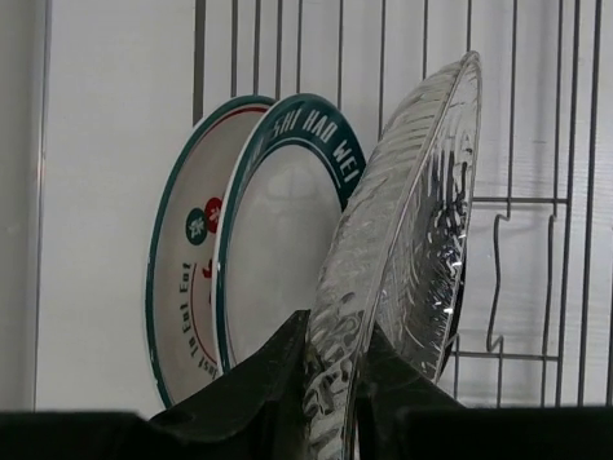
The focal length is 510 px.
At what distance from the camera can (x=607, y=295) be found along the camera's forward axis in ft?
1.126

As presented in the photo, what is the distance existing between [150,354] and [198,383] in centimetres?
4.6

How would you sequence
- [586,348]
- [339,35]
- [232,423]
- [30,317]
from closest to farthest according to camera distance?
1. [232,423]
2. [586,348]
3. [339,35]
4. [30,317]

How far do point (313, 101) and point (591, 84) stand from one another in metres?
0.218

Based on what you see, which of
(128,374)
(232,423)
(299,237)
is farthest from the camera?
(128,374)

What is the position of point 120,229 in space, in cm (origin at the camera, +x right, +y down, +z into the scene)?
(-15.1, 0.0, 42.7)

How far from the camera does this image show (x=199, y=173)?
0.238 metres

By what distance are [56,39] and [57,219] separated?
148 mm

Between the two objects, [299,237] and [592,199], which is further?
[592,199]

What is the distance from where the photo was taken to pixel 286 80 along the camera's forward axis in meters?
0.396

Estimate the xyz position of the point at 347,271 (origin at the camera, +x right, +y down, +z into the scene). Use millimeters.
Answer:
(10, 11, 128)

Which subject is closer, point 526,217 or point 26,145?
point 526,217

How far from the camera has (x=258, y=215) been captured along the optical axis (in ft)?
0.823

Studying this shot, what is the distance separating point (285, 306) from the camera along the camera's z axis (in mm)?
277

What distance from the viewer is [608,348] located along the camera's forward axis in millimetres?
342

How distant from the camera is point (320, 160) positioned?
1.009 ft

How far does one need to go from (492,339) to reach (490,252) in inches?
2.53

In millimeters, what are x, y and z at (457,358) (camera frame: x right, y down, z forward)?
(111, 95, 361)

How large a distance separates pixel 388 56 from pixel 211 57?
0.456 feet

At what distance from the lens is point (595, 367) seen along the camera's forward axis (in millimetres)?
343

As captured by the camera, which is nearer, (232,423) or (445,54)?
(232,423)

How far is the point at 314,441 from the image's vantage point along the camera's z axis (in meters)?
0.113

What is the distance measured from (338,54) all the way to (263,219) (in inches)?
7.40
